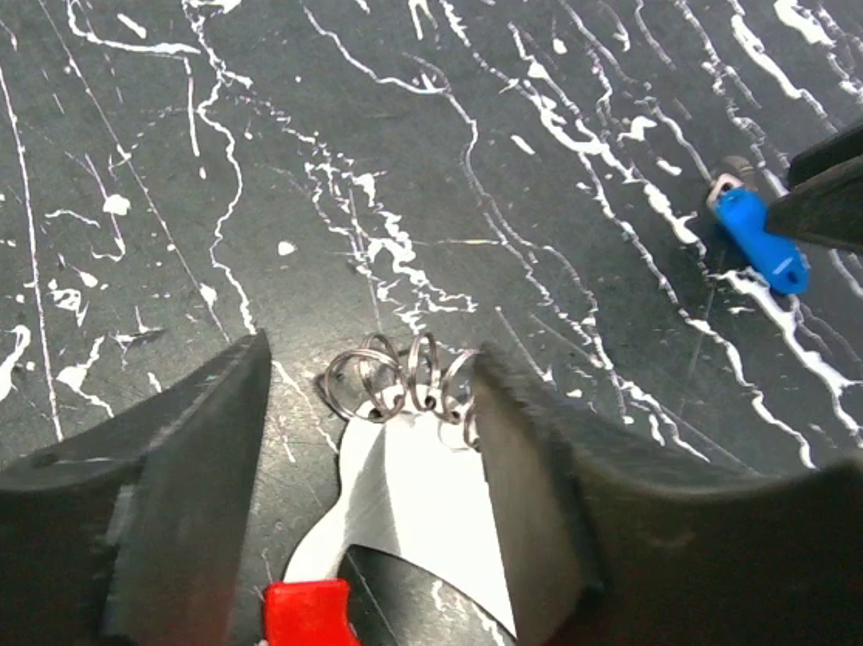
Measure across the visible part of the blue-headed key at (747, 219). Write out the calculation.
Physical span ≈ 5.6 cm
Endpoints: (718, 179), (801, 292)
Span in the image = sqrt((801 - 718)^2 + (292 - 179)^2) = 140 px
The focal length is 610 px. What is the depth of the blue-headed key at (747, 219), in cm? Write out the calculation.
Depth = focal length * physical span / span in the image = 610 * 5.6 / 140 = 24.4 cm
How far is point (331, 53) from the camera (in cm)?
21.3
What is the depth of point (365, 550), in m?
0.156
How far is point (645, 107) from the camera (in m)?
0.256
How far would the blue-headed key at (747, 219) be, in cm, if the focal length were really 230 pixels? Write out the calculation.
Depth = focal length * physical span / span in the image = 230 * 5.6 / 140 = 9.2 cm
